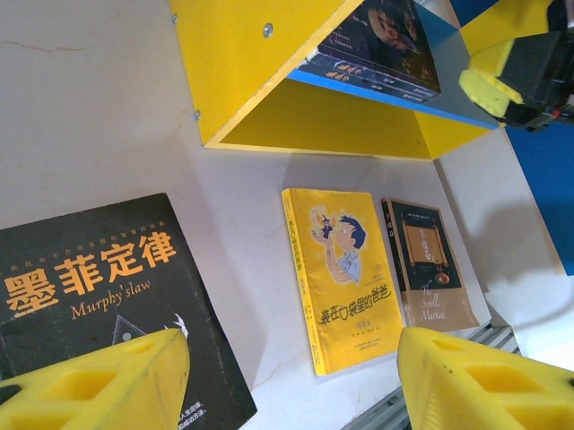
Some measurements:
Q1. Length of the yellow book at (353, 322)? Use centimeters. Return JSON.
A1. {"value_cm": 20.7}

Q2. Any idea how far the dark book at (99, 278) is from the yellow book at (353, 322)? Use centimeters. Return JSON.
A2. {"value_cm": 27.5}

